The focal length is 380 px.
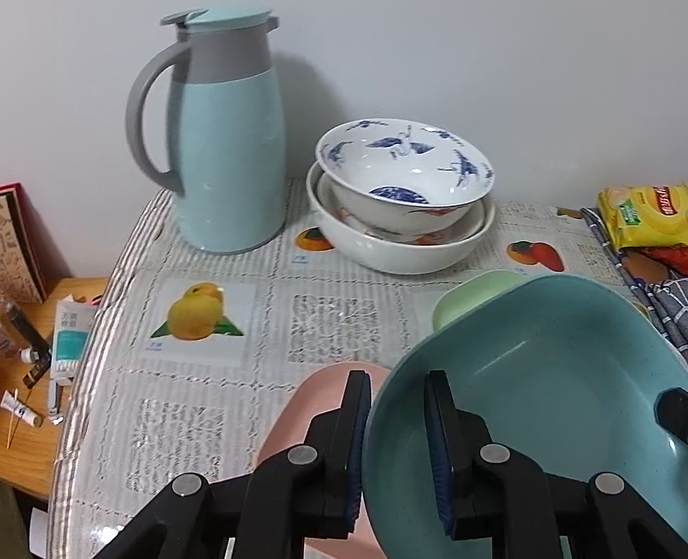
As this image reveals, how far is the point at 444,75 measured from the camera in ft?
1.279

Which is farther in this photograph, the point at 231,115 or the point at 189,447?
the point at 231,115

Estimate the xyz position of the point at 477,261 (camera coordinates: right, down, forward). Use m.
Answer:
(0.148, -0.021, 0.401)

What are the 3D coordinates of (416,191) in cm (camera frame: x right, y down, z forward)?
(8.3, -10.3, 42.4)

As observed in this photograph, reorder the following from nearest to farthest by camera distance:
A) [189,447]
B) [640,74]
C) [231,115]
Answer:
[189,447] → [231,115] → [640,74]

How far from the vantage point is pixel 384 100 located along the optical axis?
41.3cm

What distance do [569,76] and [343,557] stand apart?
55.8 cm

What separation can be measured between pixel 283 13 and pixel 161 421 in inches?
15.96

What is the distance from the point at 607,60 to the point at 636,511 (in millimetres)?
538

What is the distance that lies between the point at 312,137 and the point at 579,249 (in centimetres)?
38.2

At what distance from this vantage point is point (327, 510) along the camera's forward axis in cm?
6.7

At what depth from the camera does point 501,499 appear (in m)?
0.063

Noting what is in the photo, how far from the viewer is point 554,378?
0.132m

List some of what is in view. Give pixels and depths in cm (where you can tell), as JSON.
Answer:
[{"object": "table", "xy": [205, 412], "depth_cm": 26.5}, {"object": "teal plate", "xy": [549, 412], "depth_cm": 12.5}, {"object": "larger white bowl", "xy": [402, 242]}]

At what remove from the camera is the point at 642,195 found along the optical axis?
409mm

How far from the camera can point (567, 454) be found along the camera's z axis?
11.6cm

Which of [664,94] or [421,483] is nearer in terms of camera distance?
[421,483]

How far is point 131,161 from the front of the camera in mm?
441
